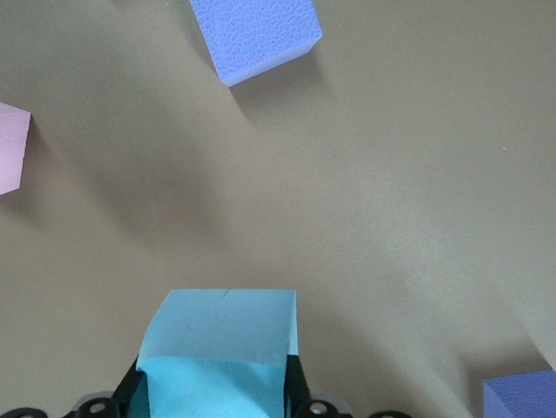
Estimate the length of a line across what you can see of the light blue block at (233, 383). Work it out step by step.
Physical span ≈ 4.9 cm
Edge pixels: (148, 383), (283, 383)
Span in the image = 283 - 148 = 135 px
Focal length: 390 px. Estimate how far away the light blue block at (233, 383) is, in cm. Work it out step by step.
Distance from the camera = focal length × physical span / span in the image = 390 × 4.9 / 135 = 14.2 cm
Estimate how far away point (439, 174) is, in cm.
28.4
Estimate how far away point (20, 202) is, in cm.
30.3
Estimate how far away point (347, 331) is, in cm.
33.0
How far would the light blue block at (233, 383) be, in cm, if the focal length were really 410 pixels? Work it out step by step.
Distance from the camera = focal length × physical span / span in the image = 410 × 4.9 / 135 = 14.9 cm
